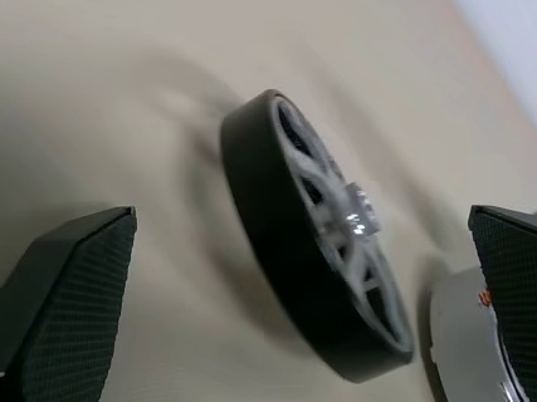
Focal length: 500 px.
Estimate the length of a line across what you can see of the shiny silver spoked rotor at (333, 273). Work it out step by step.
Real size ≈ 7.4 cm
Edge pixels: (248, 102), (383, 372)
Size in pixels = √((383 - 248)² + (372 - 102)²) = 302 px
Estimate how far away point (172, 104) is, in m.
0.15
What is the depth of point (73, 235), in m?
0.08
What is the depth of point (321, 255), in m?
0.10
